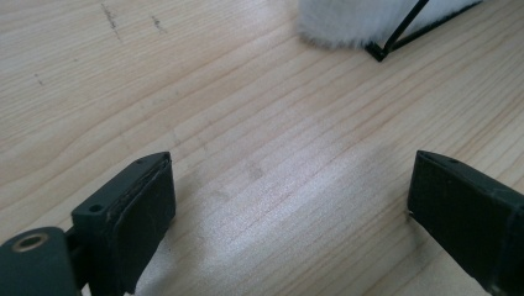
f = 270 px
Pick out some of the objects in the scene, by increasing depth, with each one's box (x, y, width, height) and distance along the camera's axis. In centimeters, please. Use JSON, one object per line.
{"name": "black wire frame", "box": [365, 0, 117, 62], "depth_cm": 12.6}
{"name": "white fluffy object", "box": [298, 0, 180, 48], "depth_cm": 12.8}

